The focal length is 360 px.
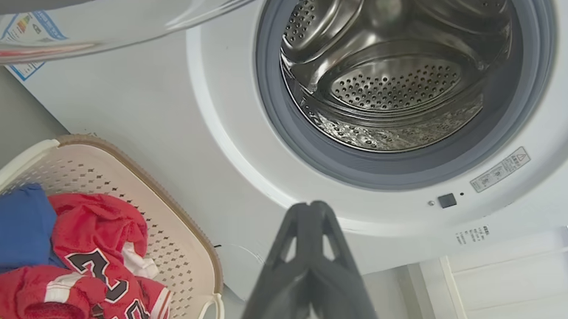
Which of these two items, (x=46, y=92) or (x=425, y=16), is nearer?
(x=46, y=92)

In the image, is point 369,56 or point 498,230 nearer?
point 498,230

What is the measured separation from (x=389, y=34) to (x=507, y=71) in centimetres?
40.4

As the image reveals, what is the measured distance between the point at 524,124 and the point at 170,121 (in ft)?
1.53

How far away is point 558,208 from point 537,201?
32mm

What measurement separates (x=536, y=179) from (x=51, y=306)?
23.77 inches

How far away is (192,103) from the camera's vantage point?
1.631 ft

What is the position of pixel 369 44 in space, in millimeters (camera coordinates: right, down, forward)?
(187, -253, 802)

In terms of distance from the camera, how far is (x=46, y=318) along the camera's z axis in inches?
15.49

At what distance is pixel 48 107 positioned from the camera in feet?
1.84

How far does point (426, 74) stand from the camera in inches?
30.70

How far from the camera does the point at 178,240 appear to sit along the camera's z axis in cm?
56.1

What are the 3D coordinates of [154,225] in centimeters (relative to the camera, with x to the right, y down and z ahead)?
(-19.3, 10.1, 55.8)

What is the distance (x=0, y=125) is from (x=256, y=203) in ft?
1.20

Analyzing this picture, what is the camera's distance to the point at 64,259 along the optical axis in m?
0.45

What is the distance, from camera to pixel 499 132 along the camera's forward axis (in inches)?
17.21

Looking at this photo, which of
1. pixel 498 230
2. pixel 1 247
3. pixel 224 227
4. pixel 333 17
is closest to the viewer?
pixel 1 247

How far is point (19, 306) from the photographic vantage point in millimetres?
368

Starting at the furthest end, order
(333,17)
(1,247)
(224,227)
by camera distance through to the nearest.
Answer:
1. (333,17)
2. (224,227)
3. (1,247)

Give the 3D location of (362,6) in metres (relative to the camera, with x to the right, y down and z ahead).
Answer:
(0.161, -0.315, 0.754)

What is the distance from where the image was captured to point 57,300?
1.224ft

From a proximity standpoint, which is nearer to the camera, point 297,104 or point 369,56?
point 297,104

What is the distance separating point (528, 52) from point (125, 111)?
1.691 feet
